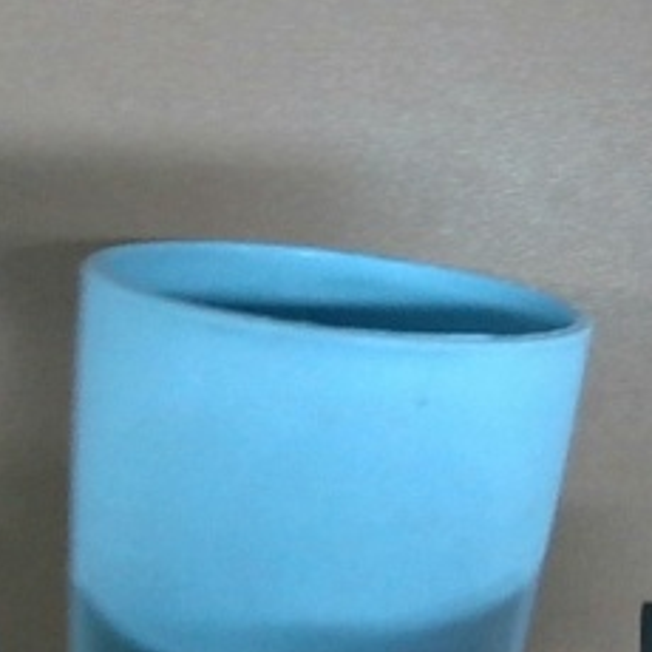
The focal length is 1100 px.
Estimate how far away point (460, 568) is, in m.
0.146
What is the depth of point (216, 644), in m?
0.140
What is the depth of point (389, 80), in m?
0.204
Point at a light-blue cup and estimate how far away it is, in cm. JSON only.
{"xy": [318, 457], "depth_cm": 13.5}
